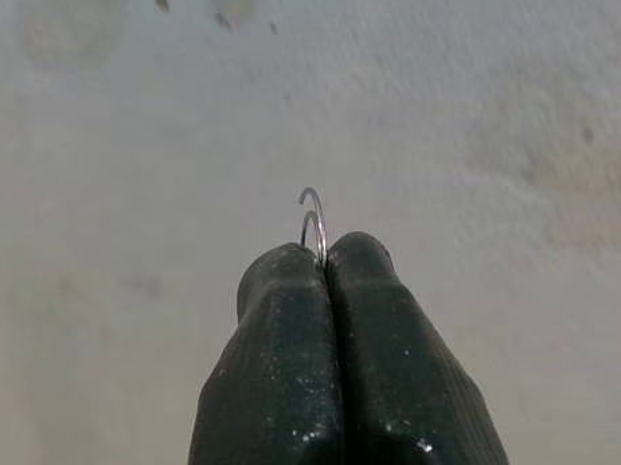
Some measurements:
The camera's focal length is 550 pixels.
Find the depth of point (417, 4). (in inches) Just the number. 10.4
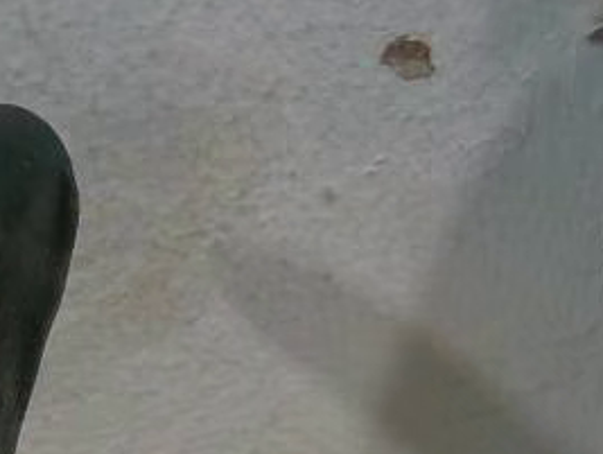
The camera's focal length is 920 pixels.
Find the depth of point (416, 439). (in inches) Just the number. 8.4
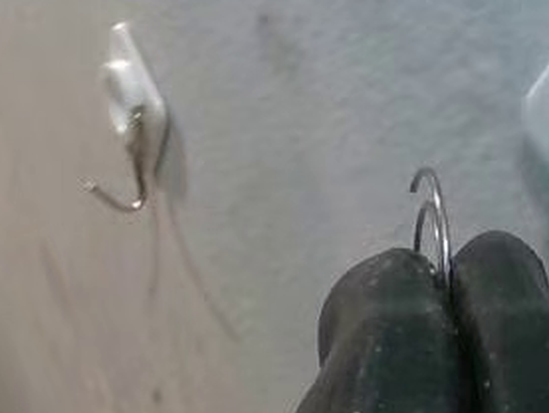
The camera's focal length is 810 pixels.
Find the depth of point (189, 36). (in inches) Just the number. 10.0
